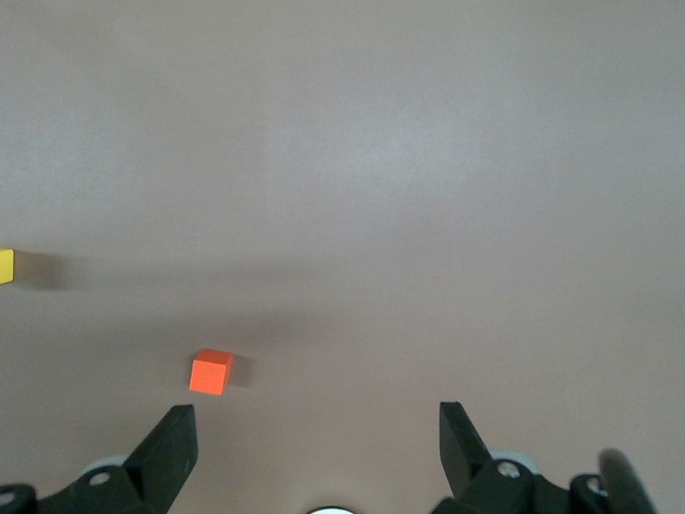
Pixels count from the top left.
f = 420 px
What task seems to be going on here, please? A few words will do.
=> Probably picking up a block
Is the point at 337,425 in front of the point at 157,497, as seen from the camera?
=> No
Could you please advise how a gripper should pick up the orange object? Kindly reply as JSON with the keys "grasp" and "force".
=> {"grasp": "align the fingers with two opposite side faces and close evenly", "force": "gentle but firm"}
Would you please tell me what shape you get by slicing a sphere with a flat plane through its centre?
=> The slice is a circle with the same radius as the sphere.
How far is the orange-red cube at 211,372 from where the picture was taken? Use metres. Reply in plain English.
=> The estimated depth of the orange-red cube at 211,372 from the camera is 0.621 m.
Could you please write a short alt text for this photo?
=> Robot gripper above two colourful blocks
Is the similar yellow cube at 5,266 less than 1 m out from the lens?
=> Yes
